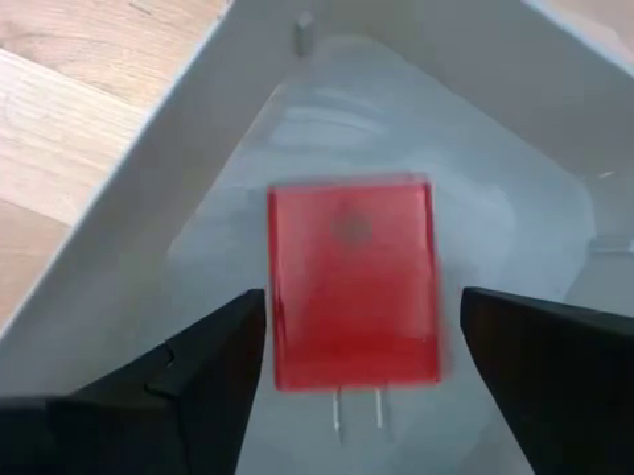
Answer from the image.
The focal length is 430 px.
Query: Which side of the fingers is the red charger block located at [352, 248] on, and how far over, in cm?
Result: Left by 0.4 centimeters
Query: Forward distance along the gripper's axis, fingertips to the red charger block, in cm?
Result: 1.0 centimeters
Query: How far is the red charger block displaced vertically from the end effector's aim, in the end effector frame, in cm?
Result: Up by 1.2 centimeters
